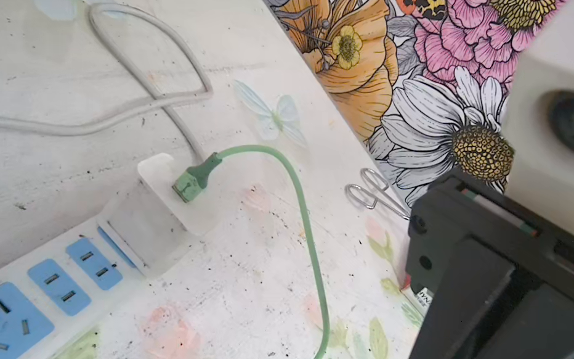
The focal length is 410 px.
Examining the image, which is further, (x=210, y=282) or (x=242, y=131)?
(x=242, y=131)

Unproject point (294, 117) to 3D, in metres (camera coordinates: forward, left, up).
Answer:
(0.597, -0.015, 0.078)

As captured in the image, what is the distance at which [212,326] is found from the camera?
1.094 ft

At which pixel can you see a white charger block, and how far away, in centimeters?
(154, 222), 27.6 centimeters

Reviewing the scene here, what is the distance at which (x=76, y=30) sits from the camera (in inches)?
16.86

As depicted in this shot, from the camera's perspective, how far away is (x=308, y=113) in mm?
628

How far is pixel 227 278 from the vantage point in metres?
0.37

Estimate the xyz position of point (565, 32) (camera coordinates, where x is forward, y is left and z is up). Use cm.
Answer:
(8.2, -5.8, 2.9)

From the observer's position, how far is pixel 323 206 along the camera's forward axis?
1.723 feet

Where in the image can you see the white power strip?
[28, 317]

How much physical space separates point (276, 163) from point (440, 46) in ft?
1.15

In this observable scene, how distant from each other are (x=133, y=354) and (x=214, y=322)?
2.61 inches

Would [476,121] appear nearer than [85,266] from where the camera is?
No

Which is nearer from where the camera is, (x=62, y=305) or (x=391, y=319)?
(x=62, y=305)

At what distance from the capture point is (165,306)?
0.32 meters

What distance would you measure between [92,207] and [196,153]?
0.12 metres

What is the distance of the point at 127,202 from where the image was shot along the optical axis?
0.930 feet

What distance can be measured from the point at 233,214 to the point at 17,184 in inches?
6.65

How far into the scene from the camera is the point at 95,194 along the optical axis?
13.39 inches
